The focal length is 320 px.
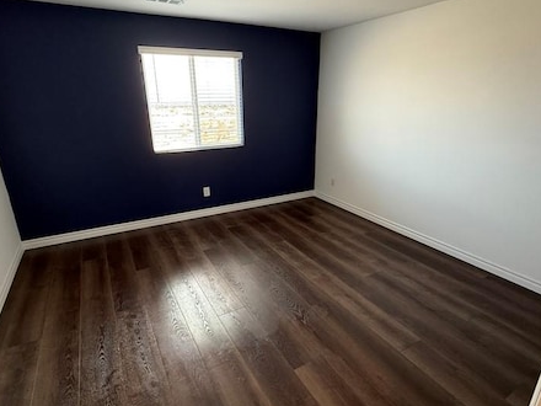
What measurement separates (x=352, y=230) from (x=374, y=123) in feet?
4.19

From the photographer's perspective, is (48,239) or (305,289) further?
(48,239)

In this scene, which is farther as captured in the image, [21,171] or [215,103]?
[215,103]

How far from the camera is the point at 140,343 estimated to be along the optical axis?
2.06 metres

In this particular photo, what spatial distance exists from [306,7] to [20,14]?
8.23 ft

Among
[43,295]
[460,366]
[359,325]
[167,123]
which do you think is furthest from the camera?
[167,123]

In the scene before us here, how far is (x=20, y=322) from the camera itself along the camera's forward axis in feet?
7.50

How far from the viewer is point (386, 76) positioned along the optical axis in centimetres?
348

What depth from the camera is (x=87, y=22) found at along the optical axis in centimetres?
309

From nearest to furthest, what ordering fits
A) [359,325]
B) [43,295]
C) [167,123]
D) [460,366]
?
[460,366], [359,325], [43,295], [167,123]

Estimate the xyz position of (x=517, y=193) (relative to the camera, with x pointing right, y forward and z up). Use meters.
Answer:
(2.00, 2.55, 0.07)

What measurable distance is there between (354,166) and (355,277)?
1786mm

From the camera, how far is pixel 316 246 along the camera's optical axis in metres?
3.33

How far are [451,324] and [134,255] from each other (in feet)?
9.11

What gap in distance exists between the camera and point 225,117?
4.02 metres

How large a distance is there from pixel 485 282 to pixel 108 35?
412cm

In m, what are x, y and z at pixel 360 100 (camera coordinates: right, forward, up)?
(1.10, 3.86, 1.24)

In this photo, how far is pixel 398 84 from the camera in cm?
335

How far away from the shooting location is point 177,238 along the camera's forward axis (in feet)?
11.7

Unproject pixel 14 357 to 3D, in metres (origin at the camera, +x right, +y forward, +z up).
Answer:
(-1.53, 1.98, -0.93)

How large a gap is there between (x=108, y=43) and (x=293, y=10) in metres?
1.83

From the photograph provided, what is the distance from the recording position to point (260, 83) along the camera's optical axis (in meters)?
4.08

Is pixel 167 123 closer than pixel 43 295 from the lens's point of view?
No
